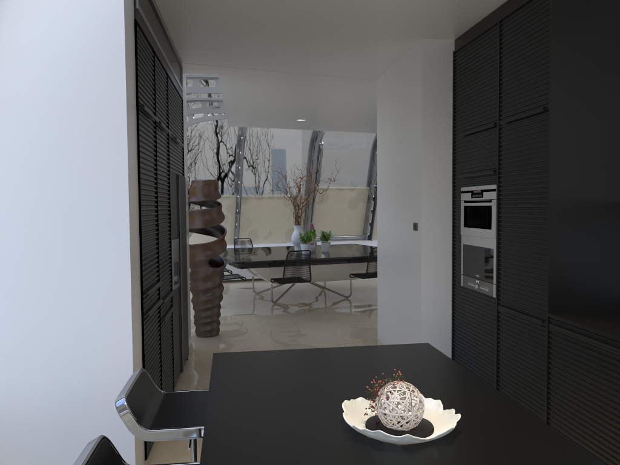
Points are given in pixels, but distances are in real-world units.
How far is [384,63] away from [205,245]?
9.00ft

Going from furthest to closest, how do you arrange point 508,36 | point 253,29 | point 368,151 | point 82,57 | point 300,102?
point 368,151 → point 300,102 → point 253,29 → point 508,36 → point 82,57

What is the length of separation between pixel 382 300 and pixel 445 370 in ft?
12.3

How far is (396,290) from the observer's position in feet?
17.5

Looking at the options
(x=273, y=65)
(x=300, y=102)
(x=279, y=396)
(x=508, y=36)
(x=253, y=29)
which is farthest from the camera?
(x=300, y=102)

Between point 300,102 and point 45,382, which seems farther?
point 300,102

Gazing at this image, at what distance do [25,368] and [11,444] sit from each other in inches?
15.7

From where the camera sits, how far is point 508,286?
12.1 ft

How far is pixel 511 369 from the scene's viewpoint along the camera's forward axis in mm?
3656

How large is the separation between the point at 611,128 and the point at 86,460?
3.25m

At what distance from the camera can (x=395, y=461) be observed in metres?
1.37

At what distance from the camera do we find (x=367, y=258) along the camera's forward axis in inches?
320

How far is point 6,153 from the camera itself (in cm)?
268

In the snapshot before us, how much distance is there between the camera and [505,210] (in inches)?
146

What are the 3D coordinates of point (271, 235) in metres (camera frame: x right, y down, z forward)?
(-0.82, 0.07, 11.47)

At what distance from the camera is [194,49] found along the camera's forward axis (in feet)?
15.6

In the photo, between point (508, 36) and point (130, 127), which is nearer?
point (130, 127)

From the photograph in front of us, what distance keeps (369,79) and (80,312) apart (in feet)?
13.9

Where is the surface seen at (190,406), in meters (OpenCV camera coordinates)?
(-0.46, 0.67, 2.07)

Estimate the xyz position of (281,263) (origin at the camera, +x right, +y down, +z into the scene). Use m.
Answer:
(-0.41, 0.44, 7.64)

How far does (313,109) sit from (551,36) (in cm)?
485

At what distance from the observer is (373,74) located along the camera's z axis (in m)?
5.68
